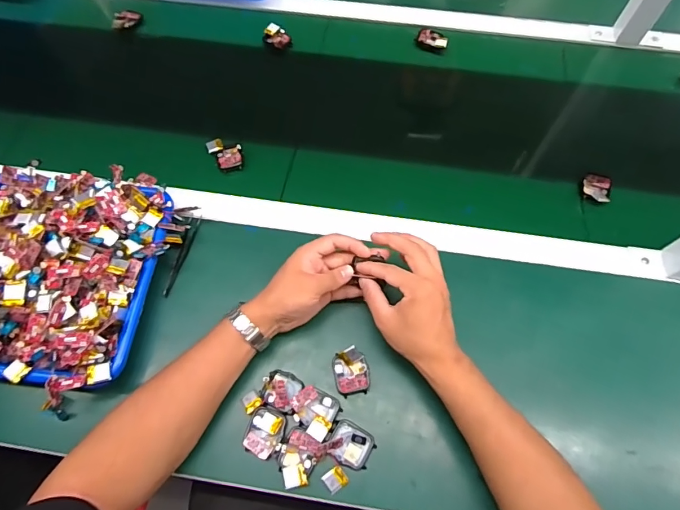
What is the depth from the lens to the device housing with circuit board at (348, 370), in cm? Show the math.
Edge pixels: (351, 345), (360, 392)
Physical size parallel to the image plane ≈ 5.4 cm
Size in the image = √((360 − 351)² + (392 − 345)²) = 48 px
Focal length ≈ 420 px
Depth = focal length × physical size ÷ size in the image = 420 × 5.4 ÷ 48 = 47.2 cm
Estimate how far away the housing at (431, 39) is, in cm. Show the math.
Edge pixels: (416, 37), (447, 44)
Physical size parallel to the image plane ≈ 5.6 cm
Size in the image = √((447 − 416)² + (44 − 37)²) = 32 px
Depth = focal length × physical size ÷ size in the image = 420 × 5.6 ÷ 32 = 73.5 cm
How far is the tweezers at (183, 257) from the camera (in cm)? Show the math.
Edge pixels: (196, 218), (166, 297)
Physical size parallel to the image plane ≈ 10.8 cm
Size in the image = √((196 − 166)² + (297 − 218)²) = 85 px
Depth = focal length × physical size ÷ size in the image = 420 × 10.8 ÷ 85 = 53.4 cm
